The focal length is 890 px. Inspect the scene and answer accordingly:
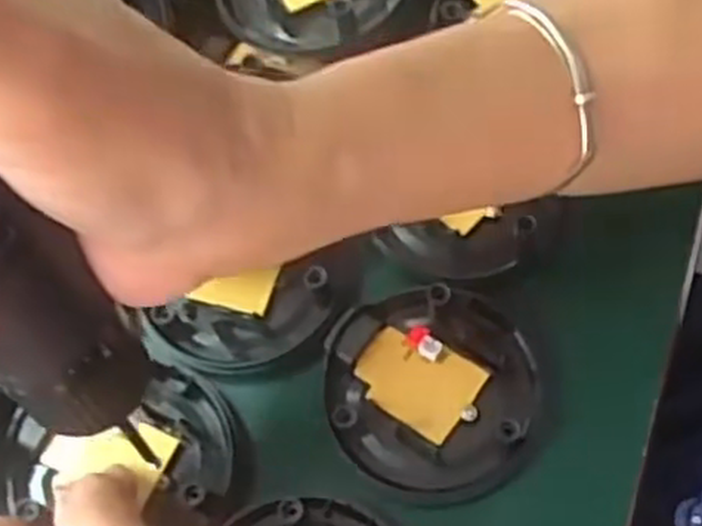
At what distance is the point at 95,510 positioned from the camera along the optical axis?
0.723 feet

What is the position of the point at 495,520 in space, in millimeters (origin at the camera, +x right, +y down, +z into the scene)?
(47, 83, 275)

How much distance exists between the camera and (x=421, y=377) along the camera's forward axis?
0.286 m

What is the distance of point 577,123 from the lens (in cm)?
23.4

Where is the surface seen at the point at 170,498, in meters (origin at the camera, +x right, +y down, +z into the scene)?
(-0.057, 0.075, 0.280)

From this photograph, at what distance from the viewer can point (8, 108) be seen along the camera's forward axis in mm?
148

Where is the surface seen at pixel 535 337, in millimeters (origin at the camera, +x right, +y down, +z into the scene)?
(63, 26, 295)

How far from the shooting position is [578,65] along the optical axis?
0.233 m

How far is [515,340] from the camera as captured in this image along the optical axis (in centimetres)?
29.2

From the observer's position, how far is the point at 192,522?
0.277m

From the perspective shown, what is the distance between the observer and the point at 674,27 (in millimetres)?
242

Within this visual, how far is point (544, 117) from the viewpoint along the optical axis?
0.232 m
